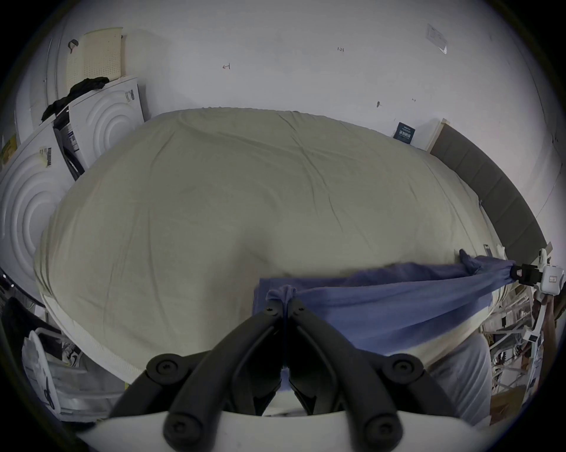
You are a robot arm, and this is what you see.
### Find the blue cloth and give the pixel.
[383, 309]

